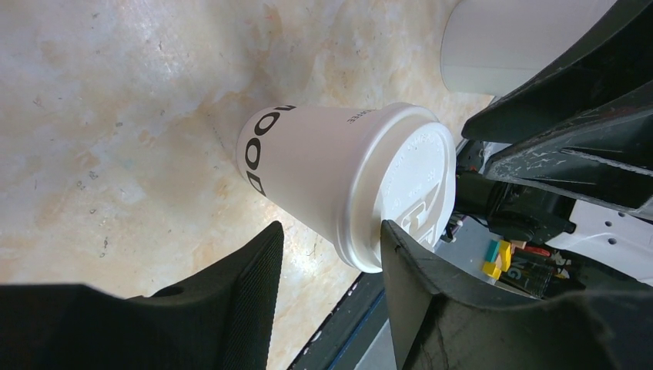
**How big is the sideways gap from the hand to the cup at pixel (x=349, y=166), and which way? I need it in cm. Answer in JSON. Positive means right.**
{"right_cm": 0.8}

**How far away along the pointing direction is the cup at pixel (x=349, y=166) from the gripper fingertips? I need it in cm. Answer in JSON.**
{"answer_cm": 1.5}

